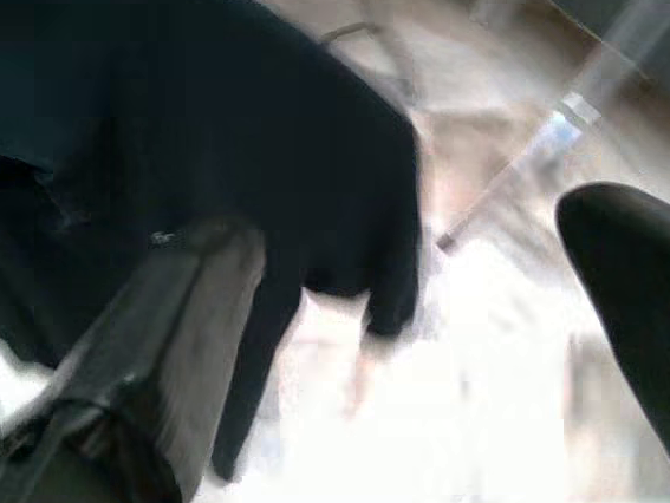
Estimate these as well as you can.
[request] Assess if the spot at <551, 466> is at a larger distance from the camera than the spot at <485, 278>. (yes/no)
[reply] no
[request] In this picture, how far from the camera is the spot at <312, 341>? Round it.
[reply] 88 cm
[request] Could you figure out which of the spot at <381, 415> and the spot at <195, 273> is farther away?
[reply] the spot at <381, 415>
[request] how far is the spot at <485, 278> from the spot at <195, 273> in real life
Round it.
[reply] 100 cm
